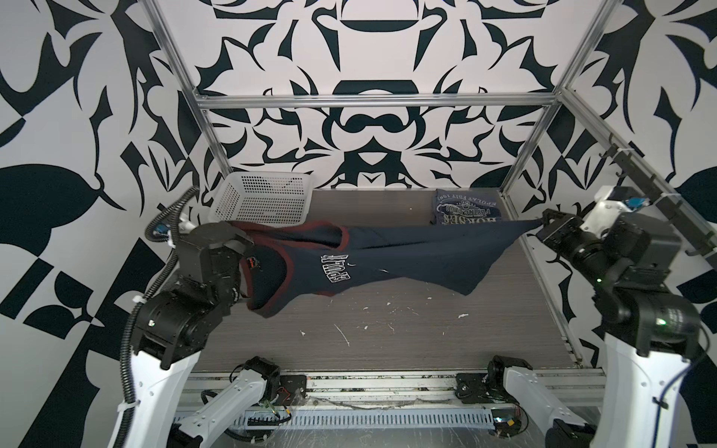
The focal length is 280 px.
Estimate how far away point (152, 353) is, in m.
0.35
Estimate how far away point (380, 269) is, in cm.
69.4
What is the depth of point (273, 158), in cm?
115.8
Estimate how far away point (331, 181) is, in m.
1.26
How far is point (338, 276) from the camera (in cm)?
81.2
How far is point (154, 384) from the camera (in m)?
0.34
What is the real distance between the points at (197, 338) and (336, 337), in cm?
54.9
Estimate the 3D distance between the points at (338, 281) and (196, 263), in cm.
50.3
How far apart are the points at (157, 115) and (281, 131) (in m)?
0.38
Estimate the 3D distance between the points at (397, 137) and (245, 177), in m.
0.63
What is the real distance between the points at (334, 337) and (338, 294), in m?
0.14
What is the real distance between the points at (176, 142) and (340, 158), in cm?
56.4
